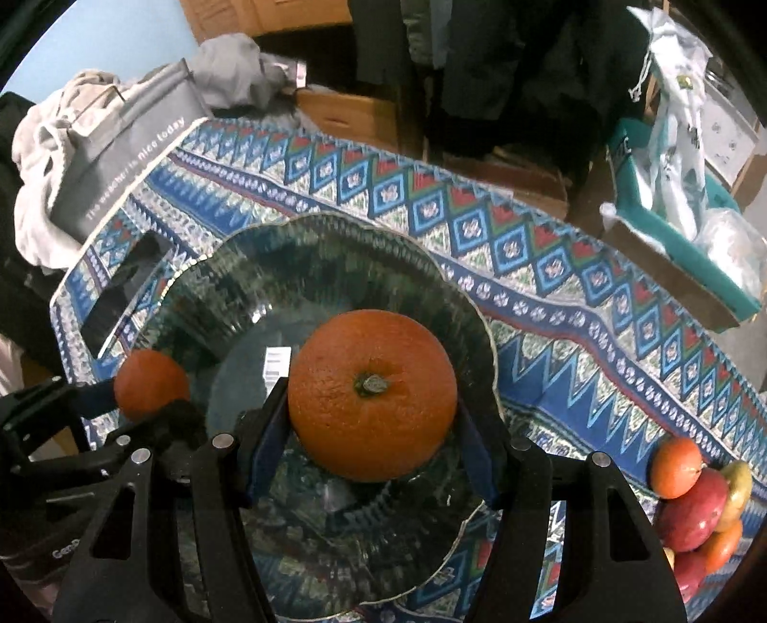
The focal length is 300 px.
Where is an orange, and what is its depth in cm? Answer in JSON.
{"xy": [371, 381], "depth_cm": 8.5}
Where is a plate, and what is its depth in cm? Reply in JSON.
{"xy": [334, 544], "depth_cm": 13.9}
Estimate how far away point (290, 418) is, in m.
0.095
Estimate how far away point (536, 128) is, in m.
0.417
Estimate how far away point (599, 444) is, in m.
0.131
